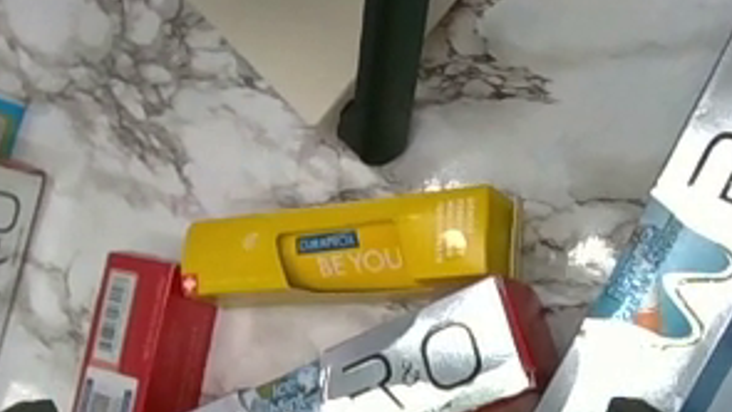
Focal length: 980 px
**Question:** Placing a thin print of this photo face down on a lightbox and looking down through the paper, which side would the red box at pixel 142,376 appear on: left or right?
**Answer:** Right

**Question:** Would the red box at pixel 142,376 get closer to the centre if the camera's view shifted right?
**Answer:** No

